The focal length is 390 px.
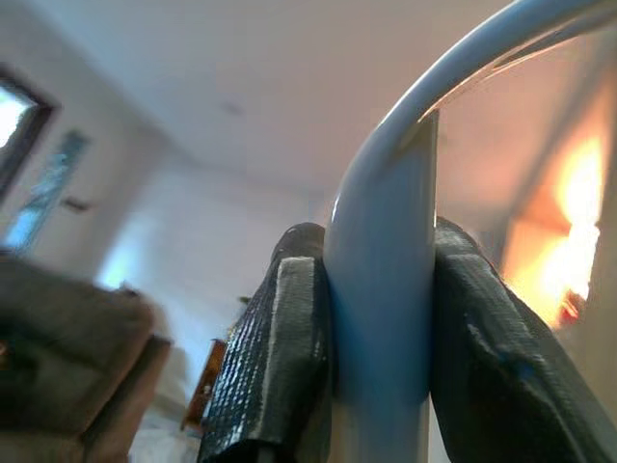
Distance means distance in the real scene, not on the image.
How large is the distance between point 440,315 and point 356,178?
2.8 cm

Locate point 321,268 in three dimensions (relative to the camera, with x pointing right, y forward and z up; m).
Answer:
(0.002, 0.071, -0.008)

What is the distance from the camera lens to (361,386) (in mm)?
74

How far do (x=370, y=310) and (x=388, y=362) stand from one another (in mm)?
11

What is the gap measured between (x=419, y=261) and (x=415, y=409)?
29 mm

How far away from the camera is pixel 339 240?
71 millimetres

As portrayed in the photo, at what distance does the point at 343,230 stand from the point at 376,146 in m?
0.016

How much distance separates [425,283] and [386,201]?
1.7cm

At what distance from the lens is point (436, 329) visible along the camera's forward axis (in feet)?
0.230

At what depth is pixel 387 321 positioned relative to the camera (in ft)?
0.232

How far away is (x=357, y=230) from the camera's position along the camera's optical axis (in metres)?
0.070

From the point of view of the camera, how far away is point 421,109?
64mm

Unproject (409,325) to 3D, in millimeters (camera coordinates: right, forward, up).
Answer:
(18, 71, -19)

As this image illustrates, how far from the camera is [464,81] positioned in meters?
0.064

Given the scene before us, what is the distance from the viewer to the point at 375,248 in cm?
6.9

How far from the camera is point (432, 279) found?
2.79 inches

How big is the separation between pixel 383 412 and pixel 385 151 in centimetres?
4.9

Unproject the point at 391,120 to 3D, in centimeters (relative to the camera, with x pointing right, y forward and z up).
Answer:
(1.4, 6.8, 1.8)
